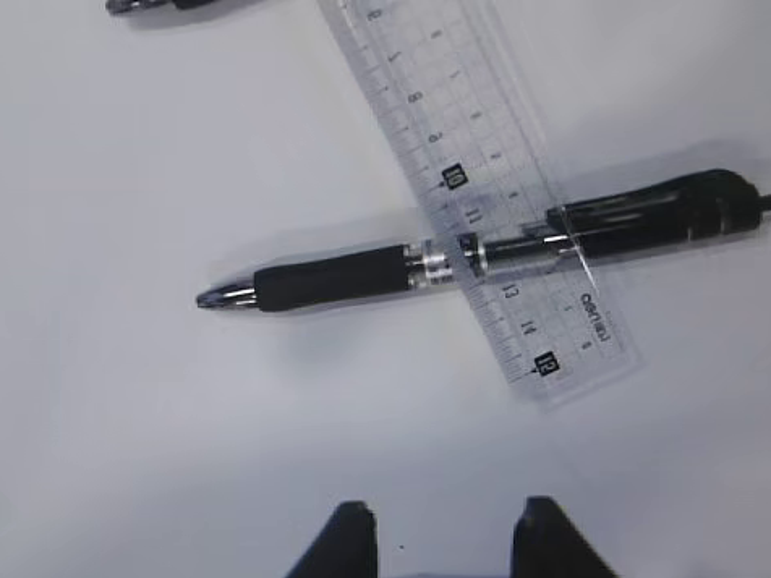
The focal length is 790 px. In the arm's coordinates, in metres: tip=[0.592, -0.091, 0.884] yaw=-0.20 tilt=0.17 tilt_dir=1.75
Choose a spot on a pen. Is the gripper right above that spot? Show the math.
Pen: pixel (711, 203)
Spot straight below the gripper: (453, 364)
Error right in the image ≈ 0.061 m
Error up in the image ≈ 0.042 m
Image right, in the arm's axes = (cos(yaw), sin(yaw)) = (cos(-0.20), sin(-0.20)) = (0.980, -0.199)
Image up, in the arm's axes = (-sin(yaw), cos(yaw)) = (0.199, 0.980)
Move = error right · image right + error up · image up = 0.061 · (0.980, -0.199) + 0.042 · (0.199, 0.980) = (0.068, 0.029) m
Target = tip + move = (0.592, -0.091) + (0.068, 0.029) = (0.660, -0.062) m
Length of the move = √(0.068² + 0.029²) = 0.074 m
Lined up (within 0.02 m)? 0.074 ≥ 0.02, so no
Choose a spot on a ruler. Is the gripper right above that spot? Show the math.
Ruler: pixel (434, 73)
Spot straight below the gripper: (453, 364)
Error right in the image ≈ -0.005 m
Error up in the image ≈ 0.072 m
Image right, in the arm's axes = (cos(yaw), sin(yaw)) = (cos(-0.20), sin(-0.20)) = (0.980, -0.199)
Image up, in the arm's axes = (-sin(yaw), cos(yaw)) = (0.199, 0.980)
Move = error right · image right + error up · image up = -0.005 · (0.980, -0.199) + 0.072 · (0.199, 0.980) = (0.009, 0.072) m
Target = tip + move = (0.592, -0.091) + (0.009, 0.072) = (0.601, -0.019) m
Length of the move = √(0.009² + 0.072²) = 0.073 m
Lined up (within 0.02 m)? 0.073 ≥ 0.02, so no
